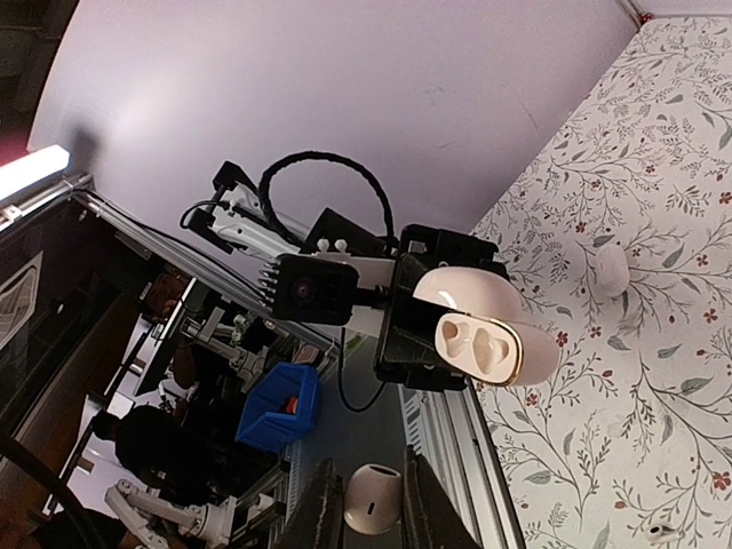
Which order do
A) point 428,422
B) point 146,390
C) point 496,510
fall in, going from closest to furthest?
point 496,510 → point 428,422 → point 146,390

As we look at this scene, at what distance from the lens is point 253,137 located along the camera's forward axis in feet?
2.261

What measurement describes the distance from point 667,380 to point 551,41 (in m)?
0.658

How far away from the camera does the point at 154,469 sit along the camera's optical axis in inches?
86.38

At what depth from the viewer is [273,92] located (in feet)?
2.133

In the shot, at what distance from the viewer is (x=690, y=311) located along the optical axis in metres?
0.278

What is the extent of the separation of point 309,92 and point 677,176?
603mm

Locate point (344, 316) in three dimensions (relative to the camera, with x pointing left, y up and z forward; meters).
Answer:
(0.013, -0.025, 0.225)

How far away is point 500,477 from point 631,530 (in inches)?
6.56

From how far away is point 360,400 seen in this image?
0.719 metres

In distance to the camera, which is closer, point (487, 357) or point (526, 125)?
point (487, 357)

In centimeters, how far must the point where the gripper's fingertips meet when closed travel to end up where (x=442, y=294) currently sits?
6.7

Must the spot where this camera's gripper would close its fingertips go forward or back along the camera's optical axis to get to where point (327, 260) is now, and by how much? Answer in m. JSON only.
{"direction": "forward", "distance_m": 0.141}

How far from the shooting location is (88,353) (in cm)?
375.8

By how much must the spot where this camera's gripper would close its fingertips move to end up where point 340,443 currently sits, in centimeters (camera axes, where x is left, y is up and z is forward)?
(5.3, -27.0, 59.7)

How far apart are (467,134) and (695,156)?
440mm

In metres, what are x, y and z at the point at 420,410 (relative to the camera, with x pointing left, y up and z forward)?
(-0.079, -0.205, 0.555)

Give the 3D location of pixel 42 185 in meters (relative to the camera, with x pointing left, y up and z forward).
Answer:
(0.625, 0.167, 0.558)

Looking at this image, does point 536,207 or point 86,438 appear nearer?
point 536,207

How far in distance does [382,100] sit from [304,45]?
176mm

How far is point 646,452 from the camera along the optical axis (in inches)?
9.83

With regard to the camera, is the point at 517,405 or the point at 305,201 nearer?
the point at 517,405

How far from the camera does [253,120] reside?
2.206ft

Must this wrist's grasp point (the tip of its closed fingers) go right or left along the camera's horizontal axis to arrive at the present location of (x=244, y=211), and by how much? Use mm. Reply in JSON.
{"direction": "left", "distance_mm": 143}

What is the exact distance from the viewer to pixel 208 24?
575 mm

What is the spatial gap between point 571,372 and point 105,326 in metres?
5.186

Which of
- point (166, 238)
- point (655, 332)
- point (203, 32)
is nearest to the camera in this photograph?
point (655, 332)
